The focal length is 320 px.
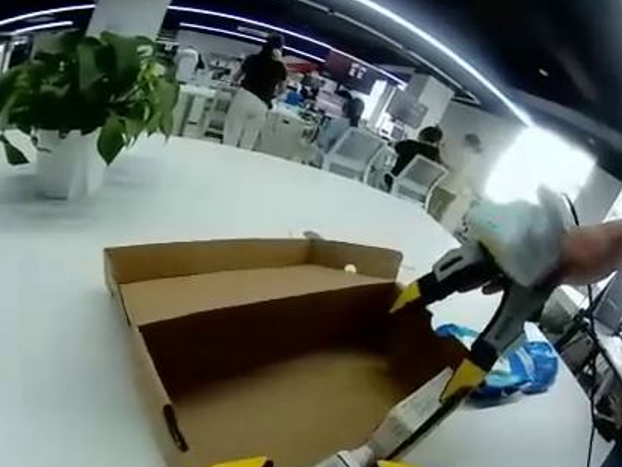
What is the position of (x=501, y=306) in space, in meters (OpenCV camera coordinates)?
(0.169, 0.055, 0.239)

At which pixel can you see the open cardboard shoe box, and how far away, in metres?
(278, 360), 0.299 metres

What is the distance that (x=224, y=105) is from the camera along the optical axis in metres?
2.687

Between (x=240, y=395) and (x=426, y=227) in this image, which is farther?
(x=426, y=227)

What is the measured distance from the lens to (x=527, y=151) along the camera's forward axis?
4.138 metres

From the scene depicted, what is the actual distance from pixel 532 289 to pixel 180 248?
0.355 metres

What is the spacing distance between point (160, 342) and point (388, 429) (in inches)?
7.51

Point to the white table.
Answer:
(6, 315)

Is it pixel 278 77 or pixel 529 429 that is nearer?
pixel 529 429

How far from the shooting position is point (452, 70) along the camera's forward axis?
4374 mm

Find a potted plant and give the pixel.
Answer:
(74, 111)

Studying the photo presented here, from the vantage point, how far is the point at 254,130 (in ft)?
8.891

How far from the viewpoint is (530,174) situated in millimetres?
4060

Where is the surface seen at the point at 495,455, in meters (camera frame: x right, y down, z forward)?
(0.235, 0.261, 0.274)

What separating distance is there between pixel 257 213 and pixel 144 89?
0.323 m

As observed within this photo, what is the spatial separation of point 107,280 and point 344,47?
6128 mm

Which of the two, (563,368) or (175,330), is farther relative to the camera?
(563,368)

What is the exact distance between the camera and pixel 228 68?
4.761 metres

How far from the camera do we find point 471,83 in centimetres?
439.0

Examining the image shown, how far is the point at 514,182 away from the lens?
427.4 cm
